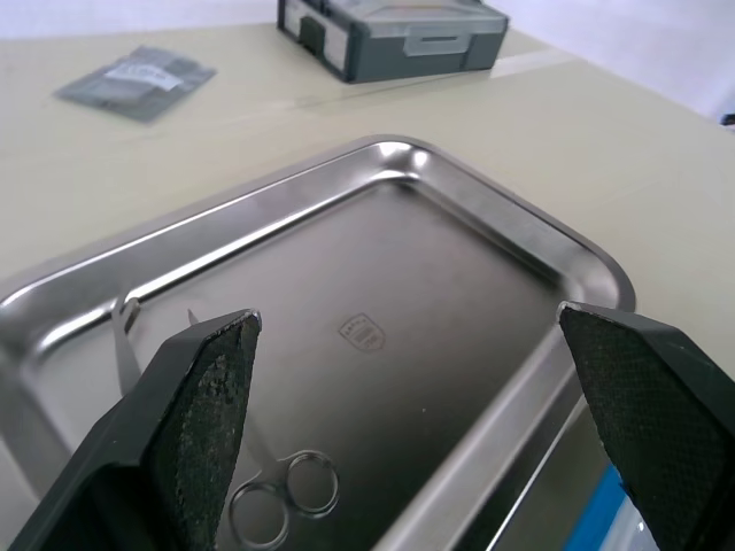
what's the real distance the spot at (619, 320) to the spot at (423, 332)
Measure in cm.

14.8

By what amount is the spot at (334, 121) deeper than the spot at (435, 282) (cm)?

11.9

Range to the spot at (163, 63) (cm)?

40.9

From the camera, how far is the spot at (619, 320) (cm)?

8.3

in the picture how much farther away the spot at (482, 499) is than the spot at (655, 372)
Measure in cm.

9.1

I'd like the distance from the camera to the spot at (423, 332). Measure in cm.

22.8

